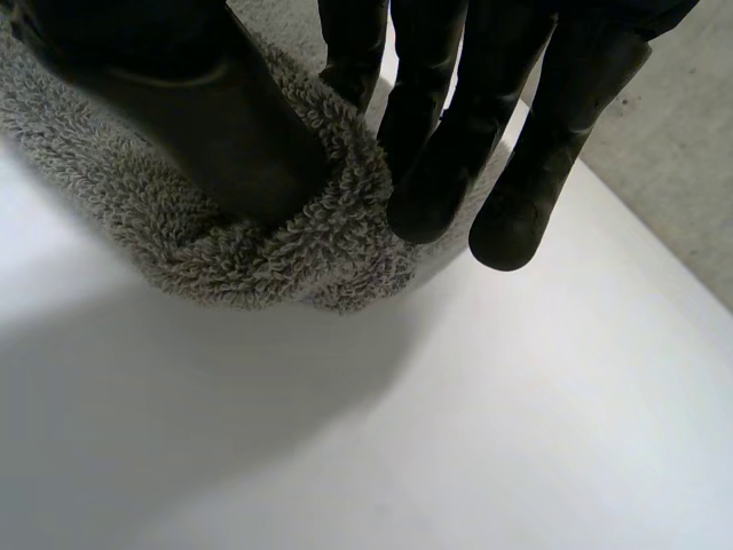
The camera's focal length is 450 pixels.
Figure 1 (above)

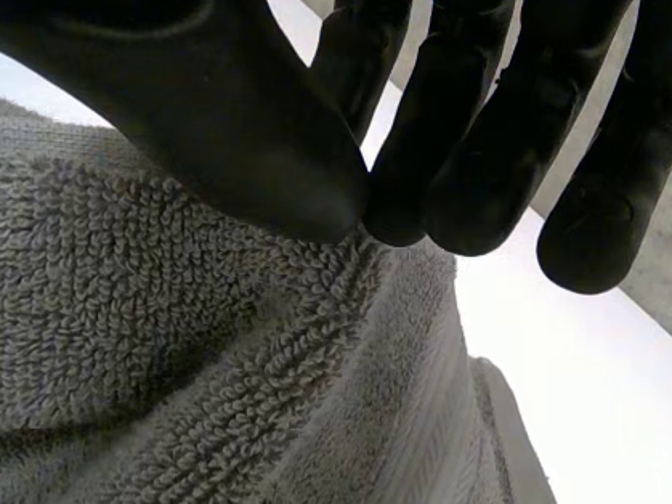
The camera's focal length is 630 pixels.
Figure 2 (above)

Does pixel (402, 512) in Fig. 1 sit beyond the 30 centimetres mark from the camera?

No.

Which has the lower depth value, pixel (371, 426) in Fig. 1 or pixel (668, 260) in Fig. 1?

Pixel (371, 426) in Fig. 1.

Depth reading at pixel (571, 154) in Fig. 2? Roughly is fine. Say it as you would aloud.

Sixty centimetres.

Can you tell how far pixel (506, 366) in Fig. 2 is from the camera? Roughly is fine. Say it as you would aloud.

Thirty-seven centimetres.

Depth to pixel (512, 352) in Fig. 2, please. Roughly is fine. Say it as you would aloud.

Thirty-eight centimetres.

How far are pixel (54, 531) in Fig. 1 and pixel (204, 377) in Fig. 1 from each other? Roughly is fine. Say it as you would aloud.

Five centimetres.

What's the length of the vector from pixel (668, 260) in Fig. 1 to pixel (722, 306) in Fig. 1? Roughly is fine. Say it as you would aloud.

Nine centimetres.

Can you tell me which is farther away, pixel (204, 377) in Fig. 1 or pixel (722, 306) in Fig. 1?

Pixel (722, 306) in Fig. 1.

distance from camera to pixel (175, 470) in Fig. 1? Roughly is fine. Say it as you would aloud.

Eleven centimetres.

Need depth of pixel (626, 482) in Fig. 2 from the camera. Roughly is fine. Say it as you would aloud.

Thirty-three centimetres.

